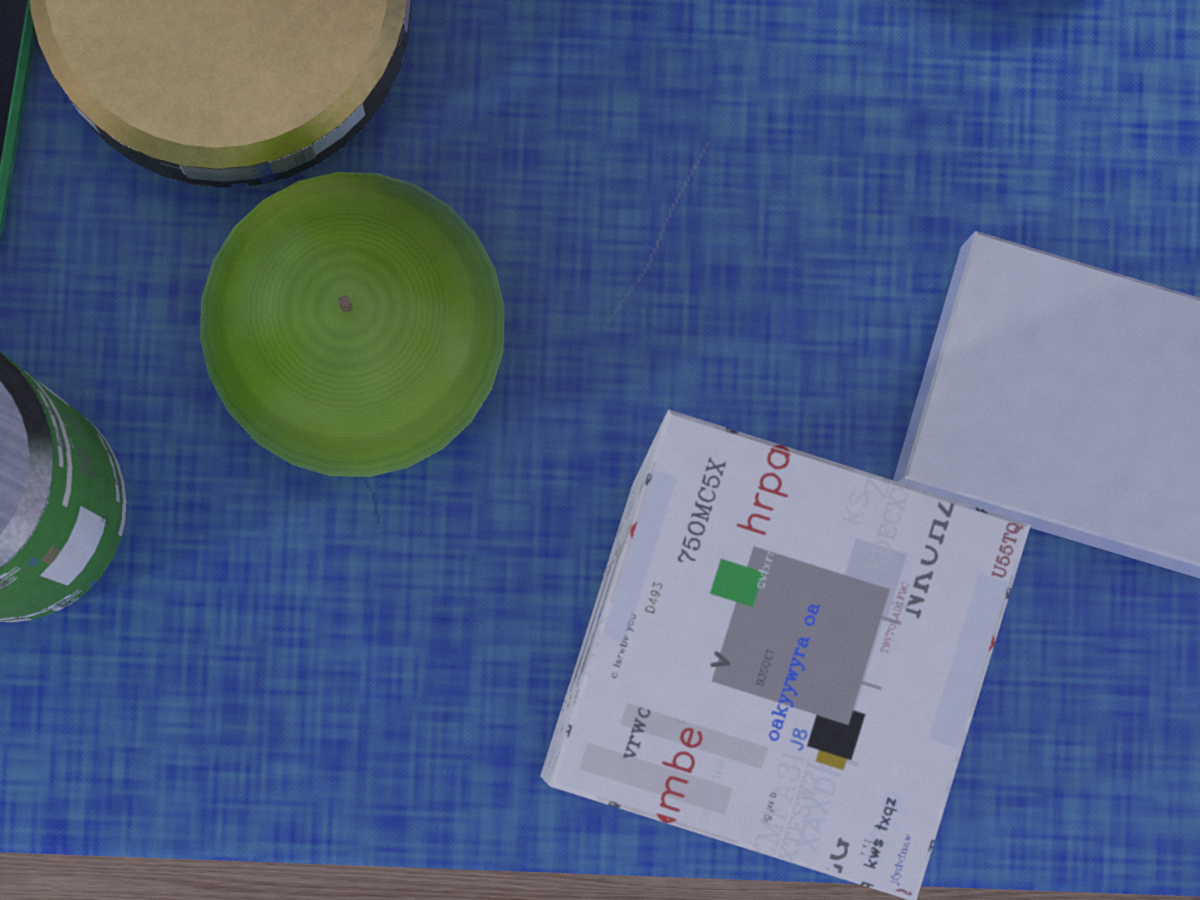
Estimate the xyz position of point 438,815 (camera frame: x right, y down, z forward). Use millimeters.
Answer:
(-37, 84, 781)

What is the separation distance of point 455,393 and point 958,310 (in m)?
0.117

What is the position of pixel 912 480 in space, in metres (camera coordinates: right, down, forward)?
(0.070, 0.007, 0.765)

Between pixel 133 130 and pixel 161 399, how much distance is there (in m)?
0.066

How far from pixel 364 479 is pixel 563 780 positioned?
0.656ft

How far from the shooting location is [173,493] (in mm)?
786

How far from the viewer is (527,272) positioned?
79.2 cm

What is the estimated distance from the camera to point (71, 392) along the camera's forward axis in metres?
0.787

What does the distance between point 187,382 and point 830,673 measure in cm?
23.6

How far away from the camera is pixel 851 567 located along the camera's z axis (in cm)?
60.4

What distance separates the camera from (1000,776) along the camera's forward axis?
2.575 feet

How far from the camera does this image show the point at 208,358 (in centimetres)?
74.9

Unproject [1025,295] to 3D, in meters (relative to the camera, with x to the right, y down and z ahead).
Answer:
(0.096, -0.035, 0.768)

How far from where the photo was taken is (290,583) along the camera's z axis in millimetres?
784

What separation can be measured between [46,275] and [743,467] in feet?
0.799

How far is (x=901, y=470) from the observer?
0.775 metres

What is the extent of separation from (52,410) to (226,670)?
0.411 ft

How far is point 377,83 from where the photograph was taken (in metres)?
0.765
